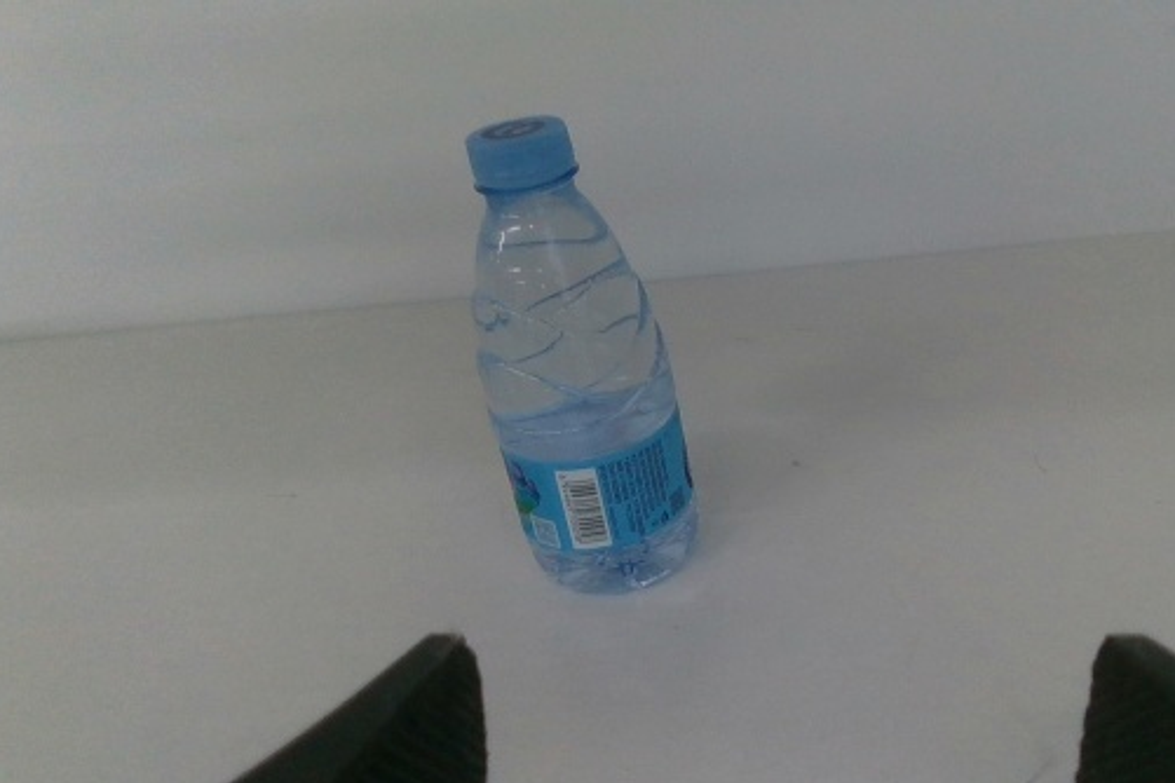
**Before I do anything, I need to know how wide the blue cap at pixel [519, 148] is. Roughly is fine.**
Approx. 0.03 m

